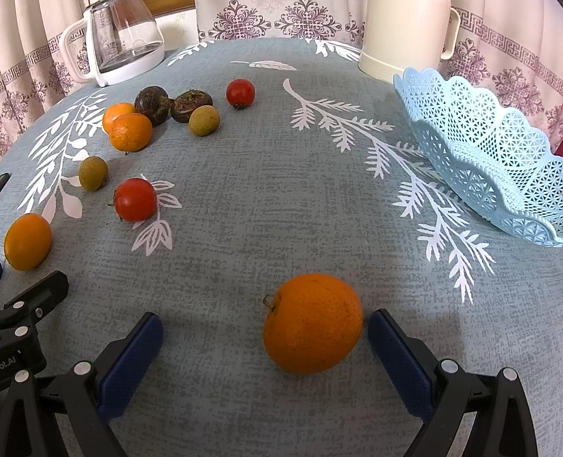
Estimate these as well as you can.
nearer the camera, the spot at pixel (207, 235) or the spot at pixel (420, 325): The spot at pixel (420, 325)
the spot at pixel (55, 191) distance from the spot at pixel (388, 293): 271 mm
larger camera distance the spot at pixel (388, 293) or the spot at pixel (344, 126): The spot at pixel (344, 126)
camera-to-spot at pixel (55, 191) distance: 161 mm
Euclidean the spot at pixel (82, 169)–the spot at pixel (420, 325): 247 mm
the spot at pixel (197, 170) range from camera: 168 mm
